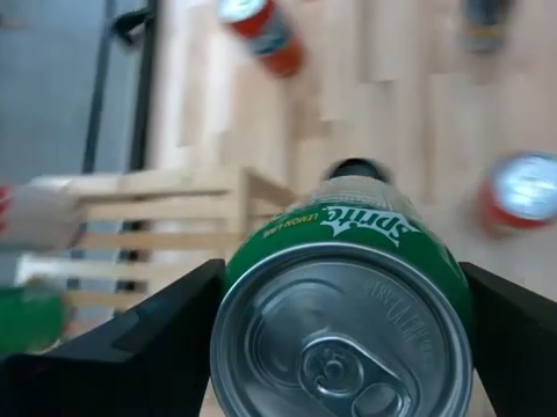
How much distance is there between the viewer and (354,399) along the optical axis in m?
0.08

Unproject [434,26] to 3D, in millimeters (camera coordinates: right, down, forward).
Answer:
(188, -220, 439)

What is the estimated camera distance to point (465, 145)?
404 millimetres

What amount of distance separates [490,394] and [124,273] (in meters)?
0.32

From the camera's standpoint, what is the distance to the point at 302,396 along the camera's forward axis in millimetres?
80

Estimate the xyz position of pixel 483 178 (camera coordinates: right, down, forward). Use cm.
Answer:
(22.3, -3.2, 39.2)

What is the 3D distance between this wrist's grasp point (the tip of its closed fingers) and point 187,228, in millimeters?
244

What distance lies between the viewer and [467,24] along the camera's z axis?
0.38 metres

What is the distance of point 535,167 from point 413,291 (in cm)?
26.6

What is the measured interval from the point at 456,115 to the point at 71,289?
1.445ft

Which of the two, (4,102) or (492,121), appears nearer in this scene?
(492,121)

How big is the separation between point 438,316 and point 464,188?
14.62 inches

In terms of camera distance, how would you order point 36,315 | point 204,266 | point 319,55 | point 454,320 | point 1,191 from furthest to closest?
1. point 319,55
2. point 36,315
3. point 1,191
4. point 204,266
5. point 454,320

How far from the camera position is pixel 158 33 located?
59.6cm

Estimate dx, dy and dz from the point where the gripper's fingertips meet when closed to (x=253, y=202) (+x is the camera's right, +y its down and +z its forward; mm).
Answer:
(-38, -25, 206)

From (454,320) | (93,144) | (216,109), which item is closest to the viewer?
(454,320)

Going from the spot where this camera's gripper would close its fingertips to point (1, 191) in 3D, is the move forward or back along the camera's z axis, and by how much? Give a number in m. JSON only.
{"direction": "forward", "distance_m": 0.192}

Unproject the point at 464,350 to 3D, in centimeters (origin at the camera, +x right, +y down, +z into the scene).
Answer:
(3.7, 2.9, 7.2)

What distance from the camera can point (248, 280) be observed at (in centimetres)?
7.9

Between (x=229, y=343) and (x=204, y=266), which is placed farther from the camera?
(x=204, y=266)

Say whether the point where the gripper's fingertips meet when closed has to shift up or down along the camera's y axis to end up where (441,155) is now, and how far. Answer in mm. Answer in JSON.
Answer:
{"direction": "up", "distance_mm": 80}

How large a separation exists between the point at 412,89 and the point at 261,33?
0.19m

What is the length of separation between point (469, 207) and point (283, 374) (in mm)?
377

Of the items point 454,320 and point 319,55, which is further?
point 319,55

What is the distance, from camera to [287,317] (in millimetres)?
78

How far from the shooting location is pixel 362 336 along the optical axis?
75 millimetres

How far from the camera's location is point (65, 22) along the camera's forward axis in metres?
2.01
